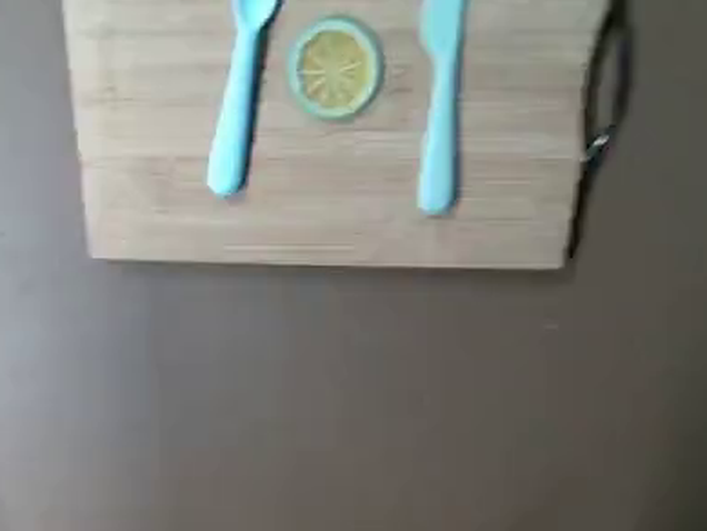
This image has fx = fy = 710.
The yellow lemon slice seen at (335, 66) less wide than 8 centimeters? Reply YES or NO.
YES
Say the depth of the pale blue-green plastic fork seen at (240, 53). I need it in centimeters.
44.4 centimeters
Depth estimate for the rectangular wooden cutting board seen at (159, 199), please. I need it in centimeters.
49.0 centimeters
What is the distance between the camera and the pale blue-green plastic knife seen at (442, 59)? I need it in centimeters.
43.7 centimeters
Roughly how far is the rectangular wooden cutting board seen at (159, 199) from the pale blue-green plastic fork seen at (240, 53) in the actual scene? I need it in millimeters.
111 millimeters
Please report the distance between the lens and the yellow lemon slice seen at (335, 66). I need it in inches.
17.5 inches
